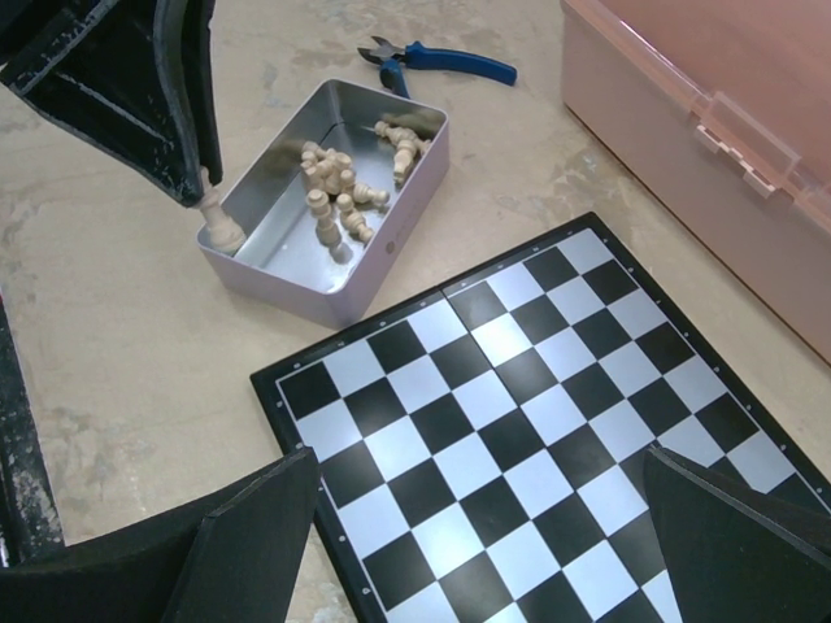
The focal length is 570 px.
Input: Taking the board at (x=478, y=409) as the reference point, is the metal tin at (x=287, y=284) to the right or to the left in the picture?
Output: left
Input: right or left: where does the blue tool handle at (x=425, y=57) have to go to get to the metal tin at (x=287, y=284)?
Output: left
Input: is the blue tool handle closer to the camera than the board at (x=478, y=409) or farther? one word please
Output: farther
Input: For grasp planning: is the width of the metal tin at (x=287, y=284) less than 23 centimeters?
Output: Yep
Input: For reaching the metal tin at (x=287, y=284), does the blue tool handle go up or down in the picture?
Output: down
